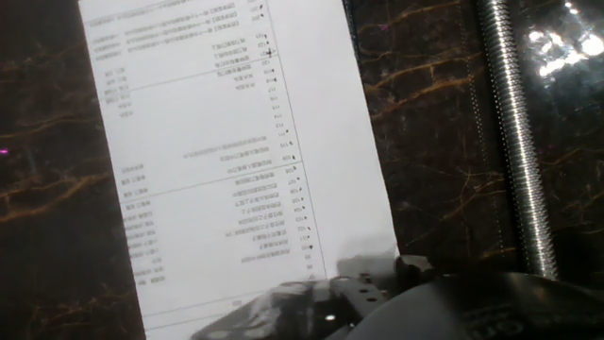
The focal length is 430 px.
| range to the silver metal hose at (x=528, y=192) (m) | 0.23 |
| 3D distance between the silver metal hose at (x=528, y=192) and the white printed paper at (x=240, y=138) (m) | 0.16 |
